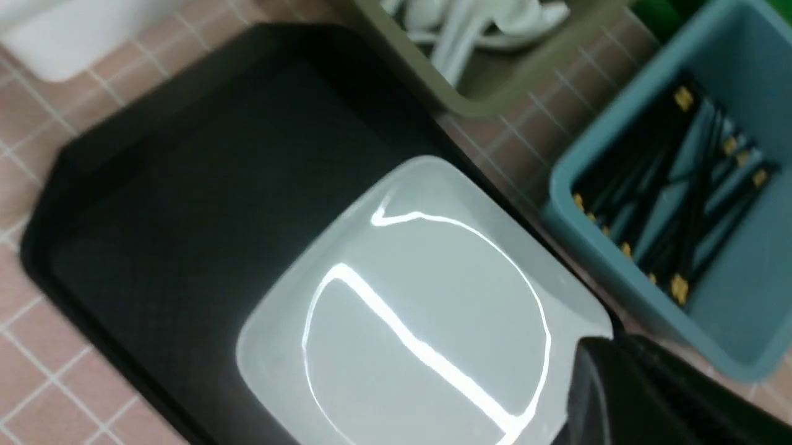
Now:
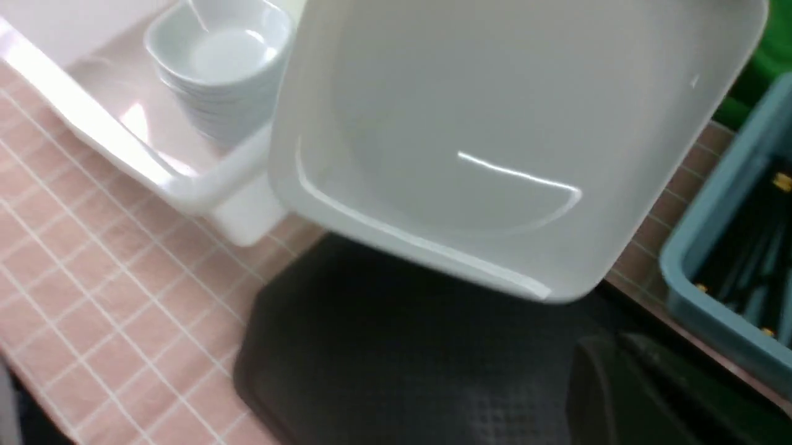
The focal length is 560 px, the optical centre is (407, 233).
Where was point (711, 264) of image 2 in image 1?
[593, 176]
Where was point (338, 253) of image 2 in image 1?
[180, 112]
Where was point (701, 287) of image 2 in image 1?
[578, 198]
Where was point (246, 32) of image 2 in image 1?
out of view
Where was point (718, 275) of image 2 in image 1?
[596, 188]
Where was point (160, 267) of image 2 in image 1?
out of view
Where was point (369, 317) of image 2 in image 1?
[217, 198]
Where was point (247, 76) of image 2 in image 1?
out of view
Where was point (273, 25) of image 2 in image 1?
out of view
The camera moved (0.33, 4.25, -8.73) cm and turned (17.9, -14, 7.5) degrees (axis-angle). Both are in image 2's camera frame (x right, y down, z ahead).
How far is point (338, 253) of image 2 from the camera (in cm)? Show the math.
In image 1: (180, 112)
Lens distortion: small
Corrected for the turn = (180, 112) rotated by (-17.9, 14, -7.5) degrees = (328, 311)
Shift in y = 311 - 253 = 58 px
Pixels from centre = 311 - 233 = 78 px
Depth = (focal length * move down - pixels from centre * move ahead) / shift = (560 * 4.25 - 78 * (-8.73)) / 58 = (2380 - (-680.94)) / 58 = 3060.94 / 58 = 52.8 cm
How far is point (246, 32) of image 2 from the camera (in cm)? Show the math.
In image 1: out of view, so can't triangulate
Estimated depth: about 57.7 cm
